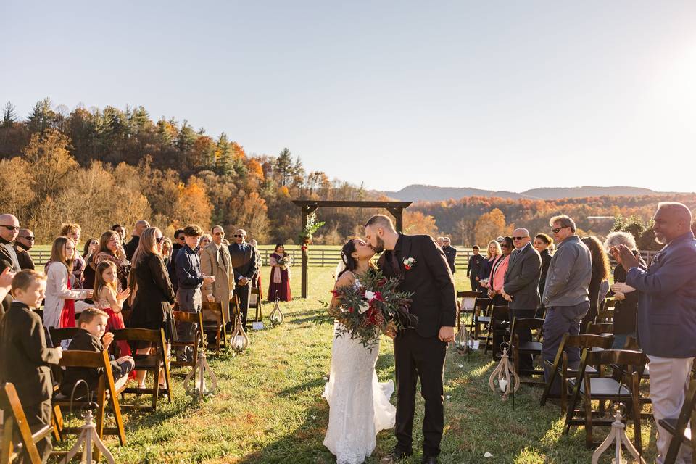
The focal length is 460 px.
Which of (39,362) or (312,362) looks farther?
(312,362)

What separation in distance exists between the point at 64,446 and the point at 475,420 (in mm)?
4679

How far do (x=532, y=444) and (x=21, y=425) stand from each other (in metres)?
4.85

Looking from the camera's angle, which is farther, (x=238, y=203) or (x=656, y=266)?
(x=238, y=203)

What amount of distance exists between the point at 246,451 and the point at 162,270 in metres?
2.97

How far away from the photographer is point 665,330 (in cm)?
416

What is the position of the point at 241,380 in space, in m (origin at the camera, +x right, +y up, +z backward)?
(-1.69, -2.35, -7.22)

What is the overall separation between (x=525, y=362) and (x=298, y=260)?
32200 mm

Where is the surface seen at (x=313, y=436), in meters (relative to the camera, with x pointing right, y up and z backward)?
(-0.40, -2.36, -5.29)

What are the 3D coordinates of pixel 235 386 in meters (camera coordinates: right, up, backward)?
(-1.71, -2.34, -6.93)

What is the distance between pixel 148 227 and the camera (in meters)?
7.53

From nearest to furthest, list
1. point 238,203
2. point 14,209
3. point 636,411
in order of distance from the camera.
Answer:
1. point 636,411
2. point 14,209
3. point 238,203

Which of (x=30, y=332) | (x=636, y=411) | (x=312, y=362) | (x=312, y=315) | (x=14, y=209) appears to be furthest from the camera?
(x=14, y=209)

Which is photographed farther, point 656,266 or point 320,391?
point 320,391

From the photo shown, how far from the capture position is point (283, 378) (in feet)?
24.3

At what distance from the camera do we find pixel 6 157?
69438 millimetres

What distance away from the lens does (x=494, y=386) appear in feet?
22.4

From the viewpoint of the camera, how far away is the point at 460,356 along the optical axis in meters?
9.08

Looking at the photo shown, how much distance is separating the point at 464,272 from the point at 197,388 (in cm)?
2692

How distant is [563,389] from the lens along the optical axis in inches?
225

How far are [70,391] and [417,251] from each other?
3.86 metres

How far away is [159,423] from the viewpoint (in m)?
5.50

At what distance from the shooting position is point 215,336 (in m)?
9.13
